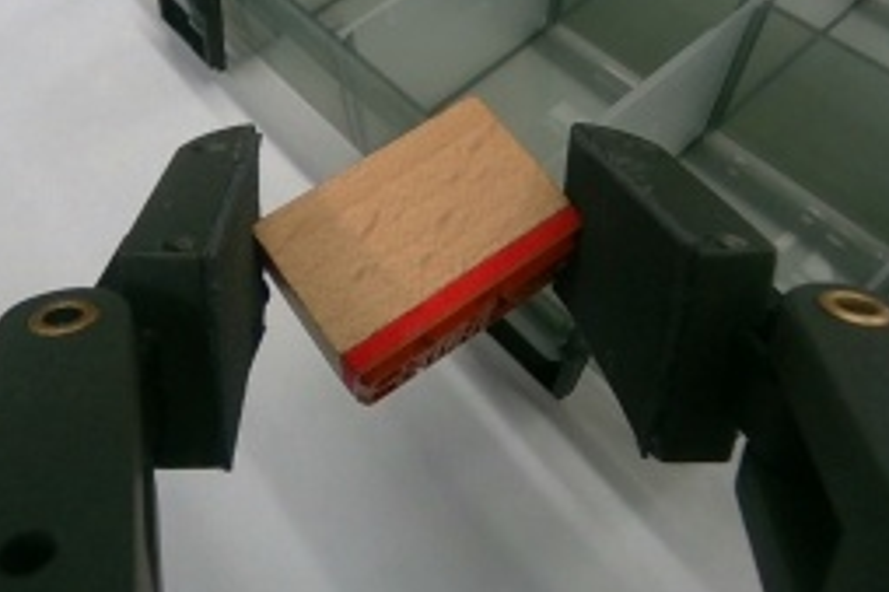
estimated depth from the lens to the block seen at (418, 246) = 3.4 inches
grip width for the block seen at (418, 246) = 1.3 inches
